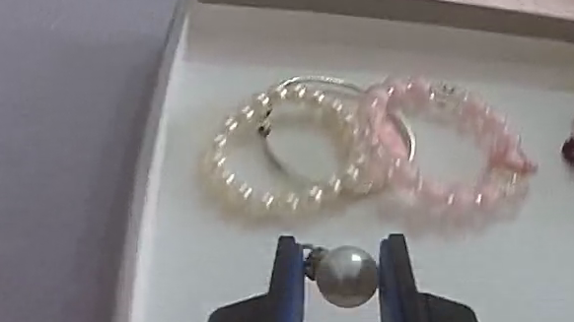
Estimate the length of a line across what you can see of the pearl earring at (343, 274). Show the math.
True size ≈ 1.3 cm
Edges: (343, 246), (343, 307)
Size in the image = 307 - 246 = 61 px
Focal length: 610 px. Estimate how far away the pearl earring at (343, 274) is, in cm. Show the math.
Depth = focal length × true size / size in the image = 610 × 1.3 / 61 = 13.0 cm
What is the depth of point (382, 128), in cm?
26.2
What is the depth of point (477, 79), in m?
0.320
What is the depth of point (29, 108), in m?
0.253
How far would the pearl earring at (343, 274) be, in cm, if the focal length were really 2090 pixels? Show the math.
Depth = focal length × true size / size in the image = 2090 × 1.3 / 61 = 44.5 cm
